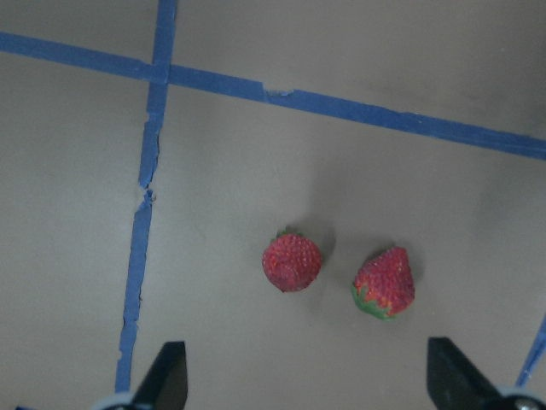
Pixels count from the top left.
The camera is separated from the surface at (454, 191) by 21.2 cm.
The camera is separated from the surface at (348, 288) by 23.1 cm.
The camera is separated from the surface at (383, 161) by 21.0 cm.
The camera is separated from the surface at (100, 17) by 20.0 cm.
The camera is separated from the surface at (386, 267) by 20.6 cm.
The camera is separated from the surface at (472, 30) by 19.2 cm.
